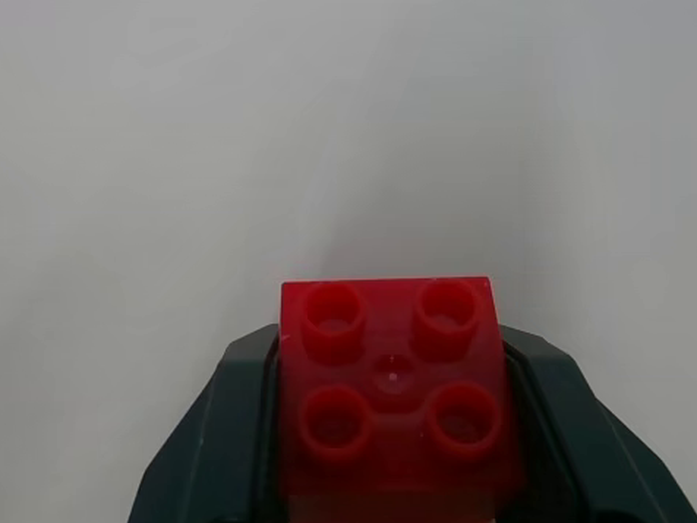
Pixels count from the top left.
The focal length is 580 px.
What depth would a depth sensor at the camera report for the spot at (315, 199)?
A. 0.131m B. 0.813m C. 0.240m D. 0.442m
Answer: A
From this vantage point, how far off is the spot at (404, 296)?
A. 0.080m B. 0.038m
Answer: A
What is the depth value of the spot at (391, 399)?
A. 0.037m B. 0.018m C. 0.073m D. 0.009m
Answer: C
Depth reading at the spot at (366, 194)?
A. 0.131m B. 0.081m C. 0.212m
Answer: A
